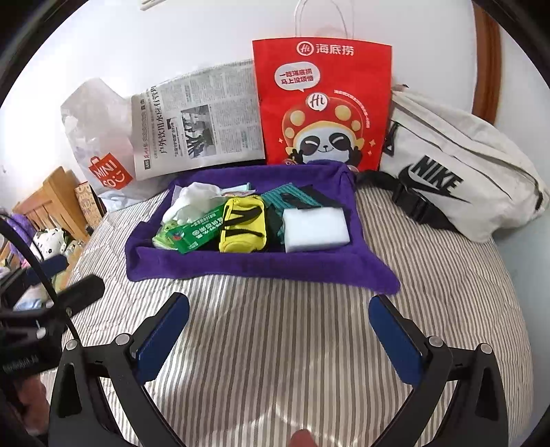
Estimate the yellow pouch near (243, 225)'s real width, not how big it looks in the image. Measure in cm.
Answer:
Approximately 6.2 cm
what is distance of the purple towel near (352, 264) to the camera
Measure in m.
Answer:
Approximately 0.235 m
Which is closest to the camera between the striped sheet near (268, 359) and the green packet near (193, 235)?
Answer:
The striped sheet
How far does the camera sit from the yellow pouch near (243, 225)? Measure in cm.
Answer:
Approximately 28.3 cm
